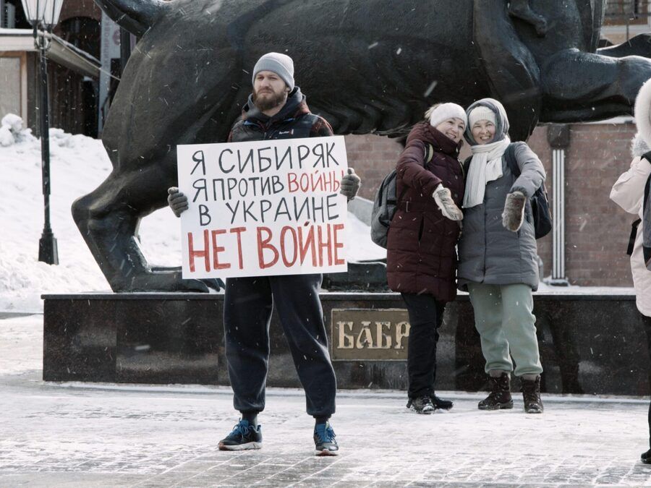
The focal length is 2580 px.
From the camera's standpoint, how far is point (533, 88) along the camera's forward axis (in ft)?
46.6

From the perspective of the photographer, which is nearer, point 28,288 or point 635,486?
point 635,486

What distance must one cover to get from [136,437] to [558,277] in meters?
31.3

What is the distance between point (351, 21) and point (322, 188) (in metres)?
3.83

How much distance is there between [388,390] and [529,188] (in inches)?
99.0

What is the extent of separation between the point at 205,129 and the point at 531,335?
309 centimetres

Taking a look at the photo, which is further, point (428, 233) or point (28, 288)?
point (28, 288)

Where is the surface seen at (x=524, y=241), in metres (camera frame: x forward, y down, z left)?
(13.01, -0.01, -1.00)

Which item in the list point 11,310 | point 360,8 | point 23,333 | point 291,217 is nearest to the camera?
point 291,217

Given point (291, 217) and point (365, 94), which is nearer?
point (291, 217)

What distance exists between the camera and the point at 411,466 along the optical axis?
9.63 metres

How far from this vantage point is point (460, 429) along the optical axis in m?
11.6

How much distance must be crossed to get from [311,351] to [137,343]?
4841mm

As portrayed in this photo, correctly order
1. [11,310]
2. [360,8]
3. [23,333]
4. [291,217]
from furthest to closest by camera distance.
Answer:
[11,310] → [23,333] → [360,8] → [291,217]

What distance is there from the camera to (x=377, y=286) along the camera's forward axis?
50.8 feet

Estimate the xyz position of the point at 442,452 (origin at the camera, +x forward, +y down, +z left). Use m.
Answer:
(10.34, 0.83, -0.47)

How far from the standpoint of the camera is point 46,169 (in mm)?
34426

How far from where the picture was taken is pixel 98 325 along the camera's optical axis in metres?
15.3

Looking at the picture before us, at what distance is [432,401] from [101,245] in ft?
11.0

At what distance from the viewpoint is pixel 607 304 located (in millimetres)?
13966

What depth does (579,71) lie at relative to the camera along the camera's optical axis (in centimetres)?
1409

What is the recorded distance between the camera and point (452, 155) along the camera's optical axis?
13401mm

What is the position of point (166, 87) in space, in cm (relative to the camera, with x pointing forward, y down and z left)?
(1520, -92, 94)
